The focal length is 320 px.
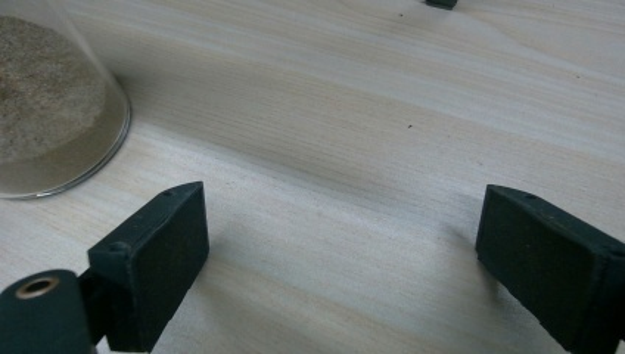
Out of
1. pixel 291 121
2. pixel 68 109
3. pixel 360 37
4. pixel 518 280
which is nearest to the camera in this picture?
pixel 518 280

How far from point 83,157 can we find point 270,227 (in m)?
0.07

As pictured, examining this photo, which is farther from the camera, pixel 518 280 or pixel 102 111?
pixel 102 111

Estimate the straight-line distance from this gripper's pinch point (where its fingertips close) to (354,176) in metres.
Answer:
0.009

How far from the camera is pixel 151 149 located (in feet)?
0.39

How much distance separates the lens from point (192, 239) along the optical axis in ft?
0.26

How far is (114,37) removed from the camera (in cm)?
14.9

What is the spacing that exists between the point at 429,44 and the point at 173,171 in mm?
123

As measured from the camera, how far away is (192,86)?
0.13m

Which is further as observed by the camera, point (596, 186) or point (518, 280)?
point (596, 186)

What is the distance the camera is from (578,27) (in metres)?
0.15

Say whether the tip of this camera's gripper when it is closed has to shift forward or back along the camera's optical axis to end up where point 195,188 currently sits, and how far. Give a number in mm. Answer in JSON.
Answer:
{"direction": "back", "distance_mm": 31}

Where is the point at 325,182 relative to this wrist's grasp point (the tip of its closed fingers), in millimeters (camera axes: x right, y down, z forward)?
(-4, -5, 0)

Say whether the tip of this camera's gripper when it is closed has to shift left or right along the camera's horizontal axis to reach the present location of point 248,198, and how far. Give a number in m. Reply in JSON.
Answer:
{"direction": "left", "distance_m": 0.030}

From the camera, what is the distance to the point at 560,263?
61 millimetres

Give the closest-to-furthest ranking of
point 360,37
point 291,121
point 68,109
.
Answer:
1. point 68,109
2. point 291,121
3. point 360,37

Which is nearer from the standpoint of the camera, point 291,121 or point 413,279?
point 413,279

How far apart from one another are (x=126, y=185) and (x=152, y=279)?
0.208 ft

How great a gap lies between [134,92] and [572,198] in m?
0.17

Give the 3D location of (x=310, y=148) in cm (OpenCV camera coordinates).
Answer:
(-0.1, -1.0, 11.9)

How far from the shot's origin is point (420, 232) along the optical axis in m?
0.10

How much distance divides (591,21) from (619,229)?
11.0cm

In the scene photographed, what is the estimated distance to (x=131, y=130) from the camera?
12.3 centimetres

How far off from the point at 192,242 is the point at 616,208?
0.14 metres

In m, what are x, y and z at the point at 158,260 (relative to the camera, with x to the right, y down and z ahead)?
(-0.030, 0.017, 0.063)

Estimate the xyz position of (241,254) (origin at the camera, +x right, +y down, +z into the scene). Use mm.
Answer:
(-22, 24, 100)

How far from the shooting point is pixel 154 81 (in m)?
0.14
